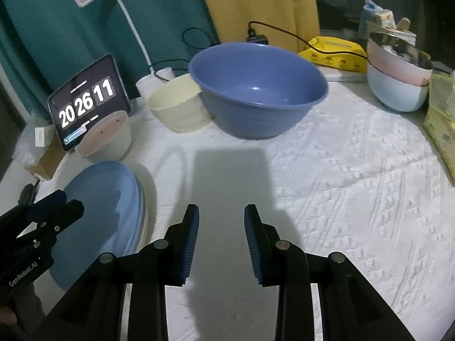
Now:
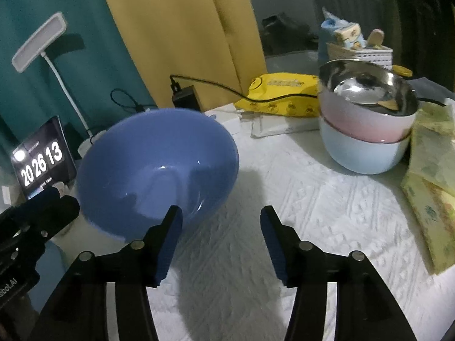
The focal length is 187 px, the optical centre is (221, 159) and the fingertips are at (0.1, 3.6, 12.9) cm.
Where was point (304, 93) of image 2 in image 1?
[354, 52]
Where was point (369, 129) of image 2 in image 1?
[402, 73]
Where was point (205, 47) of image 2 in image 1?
[275, 6]
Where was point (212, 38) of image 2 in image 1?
[281, 0]
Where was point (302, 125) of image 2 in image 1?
[351, 76]
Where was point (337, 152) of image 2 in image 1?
[380, 91]
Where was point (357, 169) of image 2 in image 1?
[394, 105]
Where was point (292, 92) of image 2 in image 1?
[345, 50]
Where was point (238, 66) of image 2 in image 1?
[298, 26]
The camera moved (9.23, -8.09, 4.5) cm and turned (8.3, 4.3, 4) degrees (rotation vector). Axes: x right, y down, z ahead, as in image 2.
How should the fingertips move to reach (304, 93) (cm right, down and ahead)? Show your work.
Match in image 1: (354, 52)
Lens distortion: too large to triangulate
Estimated depth: about 23.0 cm
Right of the camera: about 11.5 cm
Down from the camera: about -9.1 cm
Offset = (right, down, depth) - fingertips = (11.5, -9.1, 23.0) - (0.1, 3.6, 12.9) = (11.4, -12.7, 10.1) cm
Between the fingers? no
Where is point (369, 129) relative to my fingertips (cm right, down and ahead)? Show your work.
Match in image 1: (402, 73)
Lens distortion: too large to triangulate
Estimated depth: about 11.8 cm
Right of the camera: about 12.3 cm
Down from the camera: about -2.5 cm
Offset = (right, down, depth) - fingertips = (12.3, -2.5, 11.8) - (0.1, 3.6, 12.9) = (12.2, -6.1, -1.1) cm
Between the fingers? no
